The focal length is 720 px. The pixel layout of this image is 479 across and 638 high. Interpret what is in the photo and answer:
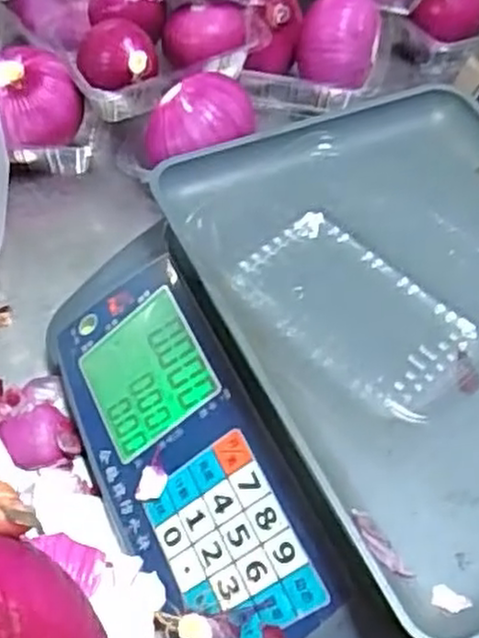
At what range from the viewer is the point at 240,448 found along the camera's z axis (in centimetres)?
42.0

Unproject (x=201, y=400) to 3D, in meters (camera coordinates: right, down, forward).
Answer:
(-0.024, 0.051, 0.445)

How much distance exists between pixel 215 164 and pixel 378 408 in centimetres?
19.9

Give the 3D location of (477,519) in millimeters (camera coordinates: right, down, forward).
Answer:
(121, 103, 374)

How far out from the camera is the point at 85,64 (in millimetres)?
616

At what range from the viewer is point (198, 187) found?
48.8cm

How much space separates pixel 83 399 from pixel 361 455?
0.20m

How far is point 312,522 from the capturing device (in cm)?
38.8

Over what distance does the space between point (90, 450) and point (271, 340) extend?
147 millimetres

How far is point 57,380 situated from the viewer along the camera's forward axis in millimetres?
521

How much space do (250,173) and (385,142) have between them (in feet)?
0.34

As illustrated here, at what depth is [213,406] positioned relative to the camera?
0.44 meters

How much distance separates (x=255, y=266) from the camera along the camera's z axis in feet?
1.50

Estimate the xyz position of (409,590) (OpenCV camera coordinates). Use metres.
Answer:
(0.082, 0.131, 0.346)

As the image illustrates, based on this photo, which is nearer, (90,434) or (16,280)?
(90,434)

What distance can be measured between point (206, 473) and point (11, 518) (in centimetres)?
22.8

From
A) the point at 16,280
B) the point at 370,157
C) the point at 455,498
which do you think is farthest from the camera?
the point at 16,280

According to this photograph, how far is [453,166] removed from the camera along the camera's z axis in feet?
1.74

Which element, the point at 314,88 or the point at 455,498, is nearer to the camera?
the point at 455,498

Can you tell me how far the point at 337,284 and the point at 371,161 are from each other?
12.2 cm

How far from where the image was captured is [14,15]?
69.8 centimetres

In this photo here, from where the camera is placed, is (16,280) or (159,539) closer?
(159,539)

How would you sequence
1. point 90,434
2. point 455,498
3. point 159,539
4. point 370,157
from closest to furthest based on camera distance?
point 455,498 < point 159,539 < point 90,434 < point 370,157
